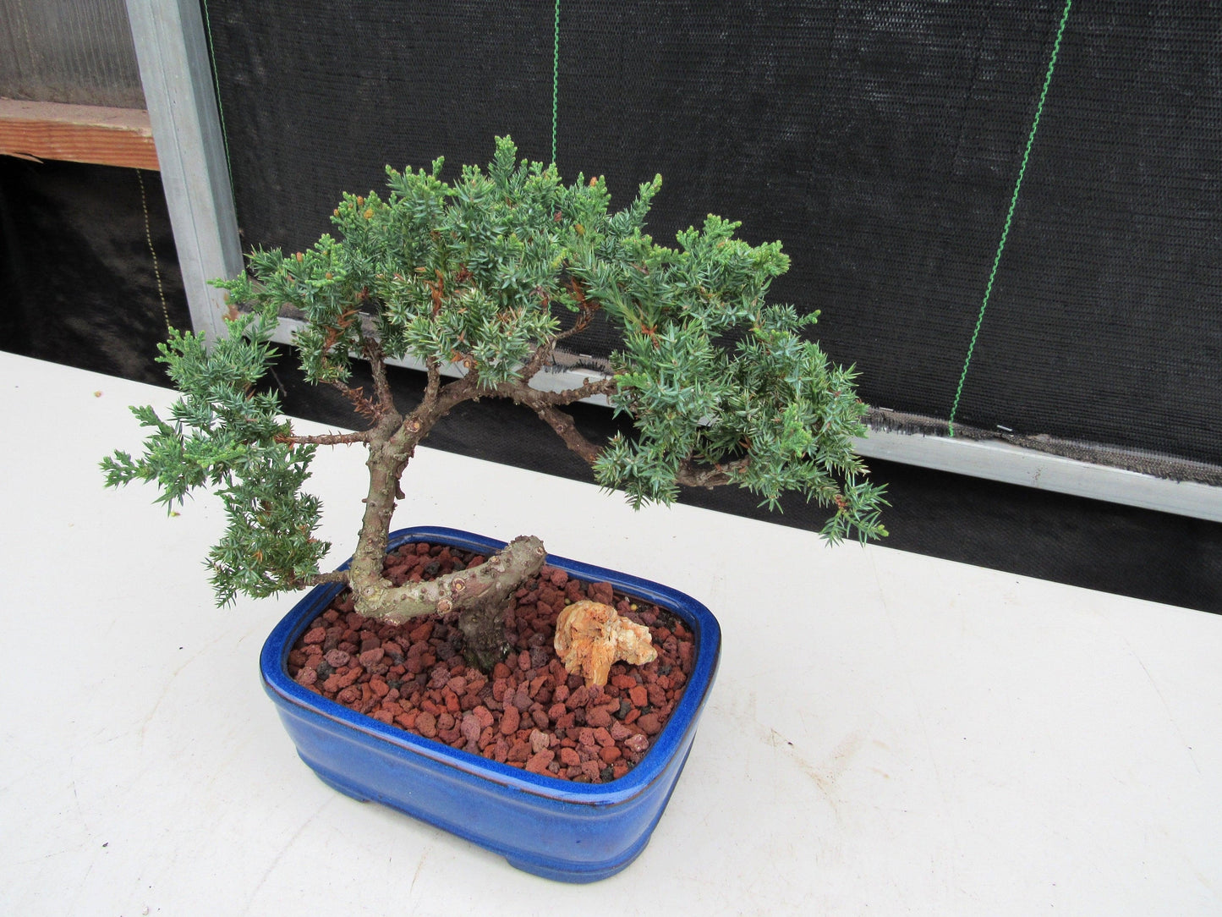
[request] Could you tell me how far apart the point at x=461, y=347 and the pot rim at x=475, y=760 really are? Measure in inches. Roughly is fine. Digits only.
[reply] 7
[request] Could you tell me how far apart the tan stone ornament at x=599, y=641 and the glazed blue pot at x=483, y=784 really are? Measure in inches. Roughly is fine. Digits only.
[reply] 4
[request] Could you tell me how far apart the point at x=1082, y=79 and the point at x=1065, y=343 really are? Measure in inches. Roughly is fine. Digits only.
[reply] 6
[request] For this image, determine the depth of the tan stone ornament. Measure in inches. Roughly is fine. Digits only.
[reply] 18
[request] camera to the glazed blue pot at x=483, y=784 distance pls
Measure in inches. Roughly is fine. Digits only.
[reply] 16
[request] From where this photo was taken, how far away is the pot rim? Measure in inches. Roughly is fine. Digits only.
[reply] 16
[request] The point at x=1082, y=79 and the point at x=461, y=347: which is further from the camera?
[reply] point at x=1082, y=79
